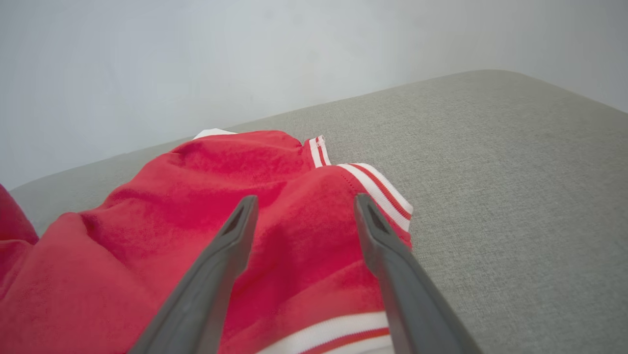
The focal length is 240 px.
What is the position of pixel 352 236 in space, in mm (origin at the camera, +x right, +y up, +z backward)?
(22, -24, -146)

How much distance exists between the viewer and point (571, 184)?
0.550 ft

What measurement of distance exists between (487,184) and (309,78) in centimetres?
44.9

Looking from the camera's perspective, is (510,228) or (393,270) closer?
(393,270)

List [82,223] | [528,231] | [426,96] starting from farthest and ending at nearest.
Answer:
[426,96] > [82,223] > [528,231]

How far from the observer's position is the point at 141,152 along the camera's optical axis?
38.3cm

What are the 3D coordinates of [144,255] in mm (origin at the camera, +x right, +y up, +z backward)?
(-134, -46, -185)

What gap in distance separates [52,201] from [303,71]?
48.0cm

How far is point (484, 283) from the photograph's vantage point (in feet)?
0.437

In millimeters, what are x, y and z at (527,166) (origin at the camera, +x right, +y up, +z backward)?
(169, 24, -188)

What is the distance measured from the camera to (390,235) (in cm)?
8.5

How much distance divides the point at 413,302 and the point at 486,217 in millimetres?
135

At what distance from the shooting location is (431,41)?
1.618 ft

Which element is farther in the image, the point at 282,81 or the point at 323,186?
the point at 282,81

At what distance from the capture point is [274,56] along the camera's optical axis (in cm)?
49.7

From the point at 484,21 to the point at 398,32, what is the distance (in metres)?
0.177

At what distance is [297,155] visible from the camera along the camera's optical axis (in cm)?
23.7

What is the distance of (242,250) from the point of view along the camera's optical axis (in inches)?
3.47

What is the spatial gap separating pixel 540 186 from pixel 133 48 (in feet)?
2.238

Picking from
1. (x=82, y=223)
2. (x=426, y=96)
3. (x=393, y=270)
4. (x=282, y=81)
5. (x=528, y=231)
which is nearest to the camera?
(x=393, y=270)

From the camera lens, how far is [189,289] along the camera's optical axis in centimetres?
6.5

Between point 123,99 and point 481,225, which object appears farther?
point 123,99

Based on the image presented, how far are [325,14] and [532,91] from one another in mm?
376
